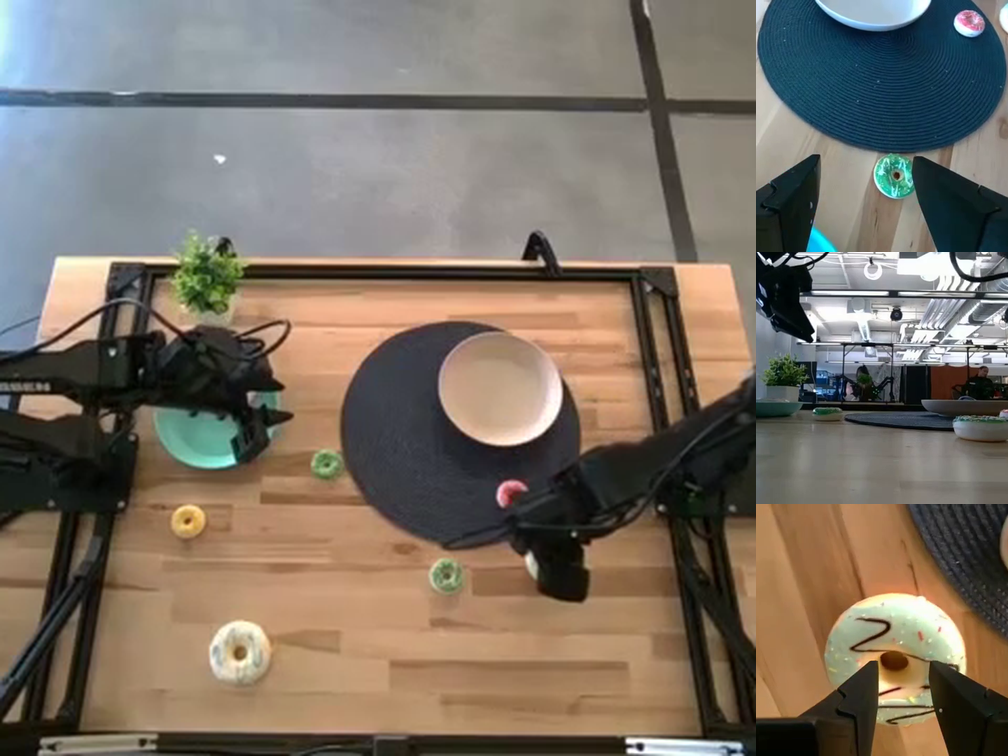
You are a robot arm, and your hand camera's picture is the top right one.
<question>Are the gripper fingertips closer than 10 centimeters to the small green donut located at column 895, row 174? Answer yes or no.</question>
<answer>no</answer>
